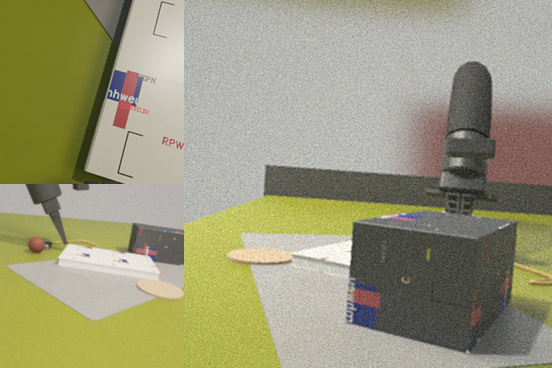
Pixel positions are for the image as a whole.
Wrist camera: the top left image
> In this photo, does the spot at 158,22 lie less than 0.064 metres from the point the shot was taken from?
nope
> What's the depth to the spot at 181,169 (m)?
Roughly 0.135 metres from the viewpoint.
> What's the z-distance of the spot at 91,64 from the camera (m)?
Looks like 0.164 metres.
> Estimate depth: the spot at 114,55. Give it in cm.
It's about 16.6 centimetres away.
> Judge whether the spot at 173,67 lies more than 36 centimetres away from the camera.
nope
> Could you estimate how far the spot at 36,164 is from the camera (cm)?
About 14.8 centimetres from the camera.
